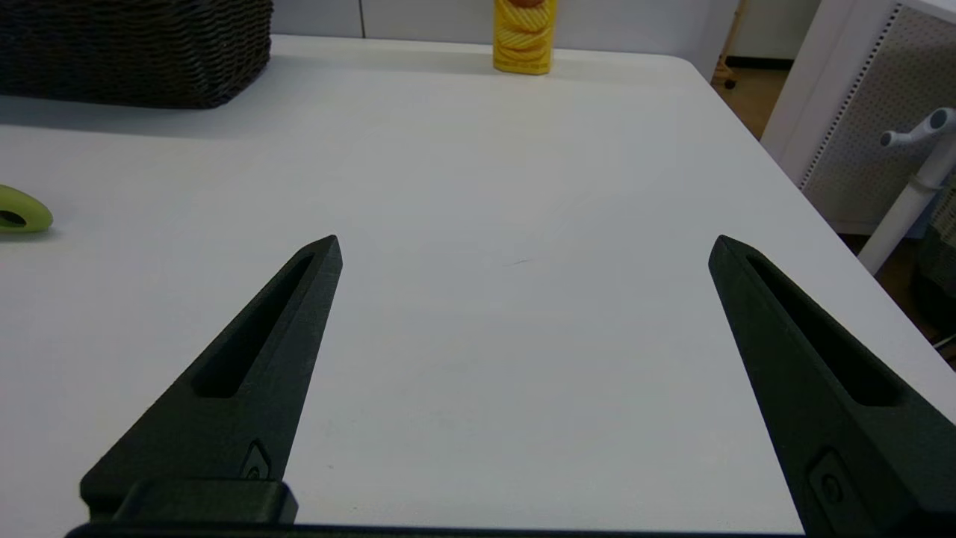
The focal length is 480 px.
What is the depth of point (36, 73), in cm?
41.9
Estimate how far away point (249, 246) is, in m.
0.304
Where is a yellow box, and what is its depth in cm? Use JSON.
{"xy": [526, 36], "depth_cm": 52.9}
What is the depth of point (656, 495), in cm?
19.6
